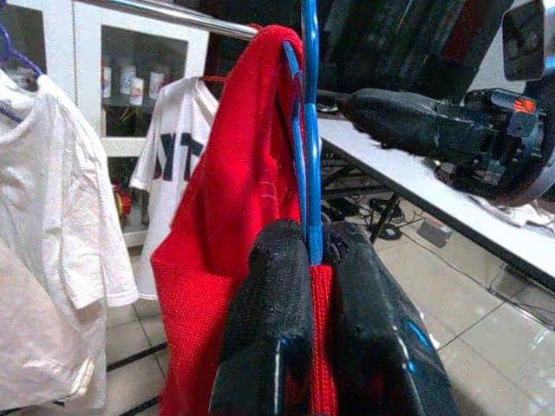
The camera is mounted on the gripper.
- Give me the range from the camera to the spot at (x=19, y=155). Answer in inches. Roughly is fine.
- Somewhere near 18 inches.
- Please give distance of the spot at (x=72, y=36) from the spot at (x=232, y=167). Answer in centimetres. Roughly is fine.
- That's roughly 93 centimetres.
